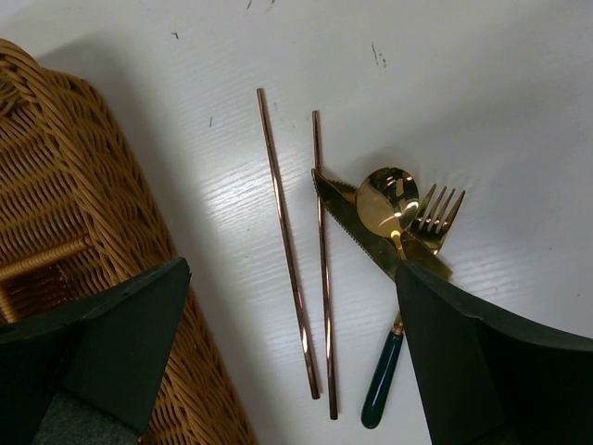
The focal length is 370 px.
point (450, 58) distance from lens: 21.6 cm
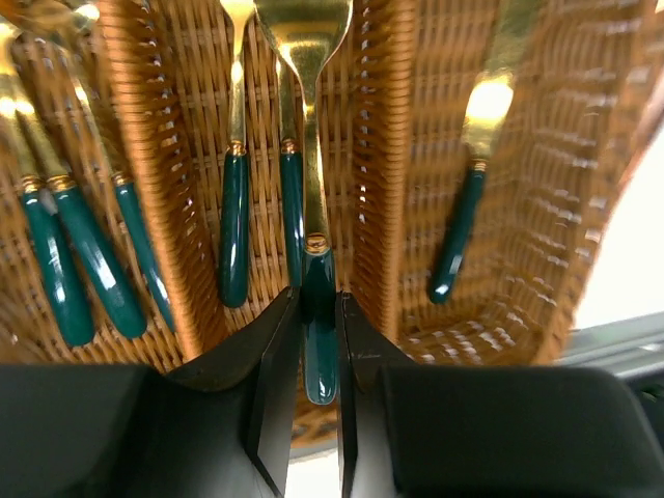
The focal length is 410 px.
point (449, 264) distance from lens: 23.1 cm
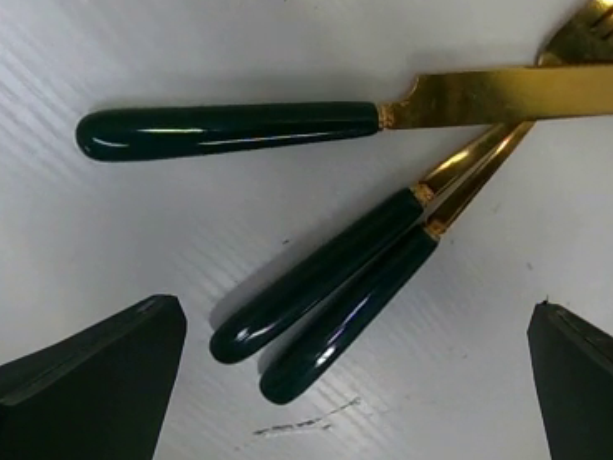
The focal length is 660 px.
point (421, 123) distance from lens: 18.6 cm
